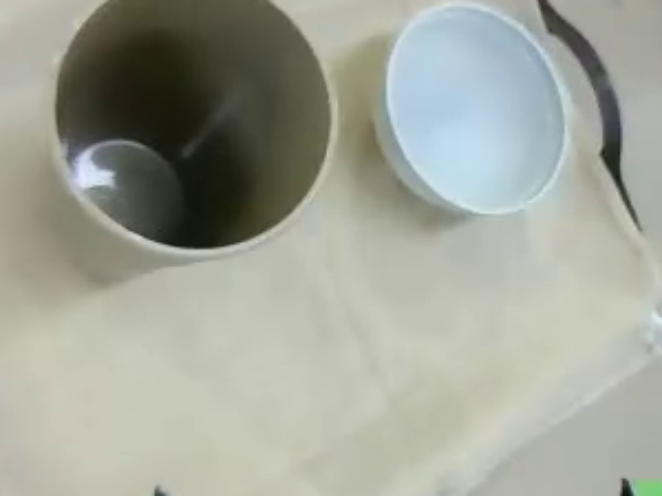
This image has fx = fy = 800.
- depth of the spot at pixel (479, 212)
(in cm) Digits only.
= 38.8
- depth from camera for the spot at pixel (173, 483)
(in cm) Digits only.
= 36.3
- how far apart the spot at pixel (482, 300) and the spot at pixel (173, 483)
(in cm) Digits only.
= 19.6
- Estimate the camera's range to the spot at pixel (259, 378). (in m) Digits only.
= 0.389
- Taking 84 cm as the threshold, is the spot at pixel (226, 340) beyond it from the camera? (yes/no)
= No.
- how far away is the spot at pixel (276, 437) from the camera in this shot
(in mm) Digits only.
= 389
